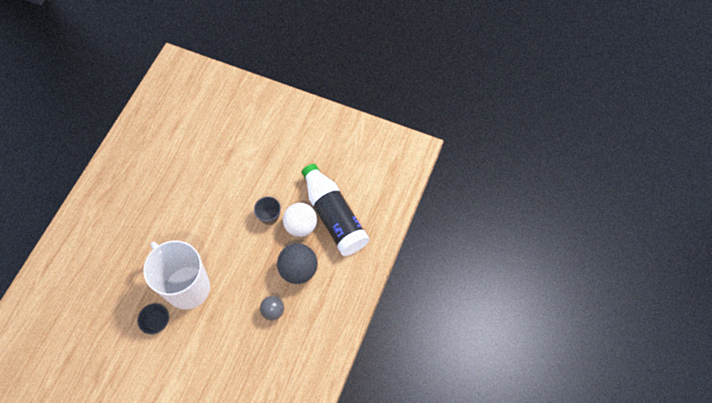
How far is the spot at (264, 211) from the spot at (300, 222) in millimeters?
around 94 mm
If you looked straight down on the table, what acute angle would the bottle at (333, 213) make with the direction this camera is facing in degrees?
around 30°
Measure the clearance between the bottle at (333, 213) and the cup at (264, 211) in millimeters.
around 51 mm
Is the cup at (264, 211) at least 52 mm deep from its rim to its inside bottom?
nope
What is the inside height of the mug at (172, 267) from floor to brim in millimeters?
around 103 mm
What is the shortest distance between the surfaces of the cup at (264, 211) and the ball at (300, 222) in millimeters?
around 7 mm
